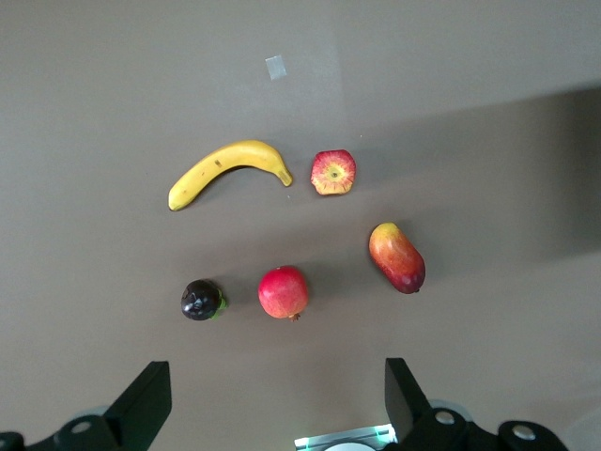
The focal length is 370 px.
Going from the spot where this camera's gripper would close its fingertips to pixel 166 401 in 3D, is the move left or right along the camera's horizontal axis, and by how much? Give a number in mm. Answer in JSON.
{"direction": "left", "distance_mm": 45}

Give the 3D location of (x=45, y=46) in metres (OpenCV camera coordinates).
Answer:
(-0.365, -0.259, 0.511)

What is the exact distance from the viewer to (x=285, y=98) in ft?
1.763

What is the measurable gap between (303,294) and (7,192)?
484mm

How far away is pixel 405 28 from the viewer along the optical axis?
52.1 centimetres

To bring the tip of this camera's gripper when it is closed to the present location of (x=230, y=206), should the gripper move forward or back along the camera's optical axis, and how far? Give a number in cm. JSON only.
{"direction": "forward", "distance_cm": 40.8}

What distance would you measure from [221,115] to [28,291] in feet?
1.420

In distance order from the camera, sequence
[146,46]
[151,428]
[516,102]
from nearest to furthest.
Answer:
1. [151,428]
2. [146,46]
3. [516,102]

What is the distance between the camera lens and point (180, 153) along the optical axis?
0.551m

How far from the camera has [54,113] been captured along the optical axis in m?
0.532

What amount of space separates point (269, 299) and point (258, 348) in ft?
0.453

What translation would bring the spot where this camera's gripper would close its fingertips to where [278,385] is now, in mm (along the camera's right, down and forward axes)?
(-35, 218, 487)

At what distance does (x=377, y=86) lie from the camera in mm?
538

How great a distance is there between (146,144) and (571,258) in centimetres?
71.5

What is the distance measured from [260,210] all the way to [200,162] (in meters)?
0.117

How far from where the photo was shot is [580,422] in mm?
689

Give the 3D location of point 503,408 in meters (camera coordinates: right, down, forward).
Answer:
(0.376, 0.336, 0.677)

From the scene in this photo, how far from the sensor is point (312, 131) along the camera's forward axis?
1.802 ft

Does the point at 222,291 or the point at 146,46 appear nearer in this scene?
the point at 146,46

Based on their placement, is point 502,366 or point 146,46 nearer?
point 146,46

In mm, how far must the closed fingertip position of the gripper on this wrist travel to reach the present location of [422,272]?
418

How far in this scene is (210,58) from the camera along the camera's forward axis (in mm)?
522

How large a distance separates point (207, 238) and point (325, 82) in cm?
30.1

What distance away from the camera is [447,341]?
0.641 meters

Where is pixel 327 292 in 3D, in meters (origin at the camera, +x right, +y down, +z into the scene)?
(0.040, 0.106, 0.611)

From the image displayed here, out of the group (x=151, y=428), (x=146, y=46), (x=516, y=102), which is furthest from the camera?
(x=516, y=102)

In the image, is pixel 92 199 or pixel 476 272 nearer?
pixel 92 199
